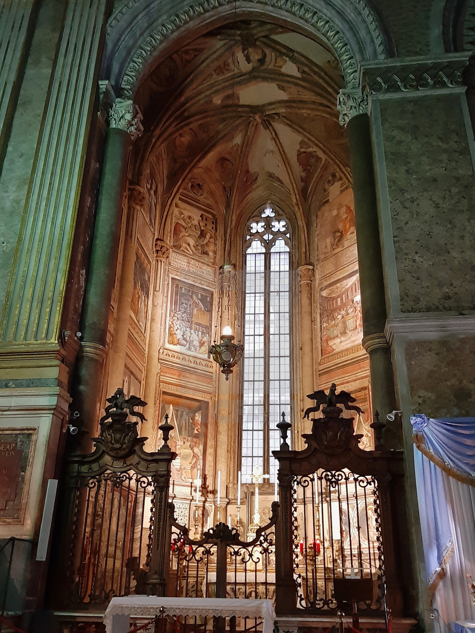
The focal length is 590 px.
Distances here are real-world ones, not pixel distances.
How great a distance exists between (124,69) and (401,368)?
8477 millimetres

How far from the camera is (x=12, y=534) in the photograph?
7694mm

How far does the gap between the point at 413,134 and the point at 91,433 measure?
7549 mm

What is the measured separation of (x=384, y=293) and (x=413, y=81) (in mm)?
4203

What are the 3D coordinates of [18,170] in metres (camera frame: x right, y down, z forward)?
(-4.01, -2.68, 10.74)

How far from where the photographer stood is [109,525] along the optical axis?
800 cm

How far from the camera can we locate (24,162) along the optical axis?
35.4ft

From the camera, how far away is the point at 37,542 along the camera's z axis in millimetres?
7660

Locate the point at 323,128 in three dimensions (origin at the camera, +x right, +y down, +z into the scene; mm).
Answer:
(2665, -5838, 18208)

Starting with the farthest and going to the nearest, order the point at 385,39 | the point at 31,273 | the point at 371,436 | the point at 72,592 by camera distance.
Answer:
the point at 371,436 → the point at 385,39 → the point at 31,273 → the point at 72,592

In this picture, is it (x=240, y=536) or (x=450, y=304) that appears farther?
(x=240, y=536)

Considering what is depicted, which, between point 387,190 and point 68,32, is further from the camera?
point 68,32

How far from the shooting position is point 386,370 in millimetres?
9238

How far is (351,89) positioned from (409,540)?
27.3ft

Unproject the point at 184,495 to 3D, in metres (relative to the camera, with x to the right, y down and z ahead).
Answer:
(-1.39, 4.72, 15.33)

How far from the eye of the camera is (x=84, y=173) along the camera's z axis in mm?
10737

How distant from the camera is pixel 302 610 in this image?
7.49m

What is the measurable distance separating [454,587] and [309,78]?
44.7 feet

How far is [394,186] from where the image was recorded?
1001 centimetres

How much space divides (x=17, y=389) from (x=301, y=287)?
38.5 feet

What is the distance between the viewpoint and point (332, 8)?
12.3m

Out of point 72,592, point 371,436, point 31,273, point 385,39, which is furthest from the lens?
point 371,436

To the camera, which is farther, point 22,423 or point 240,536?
point 240,536
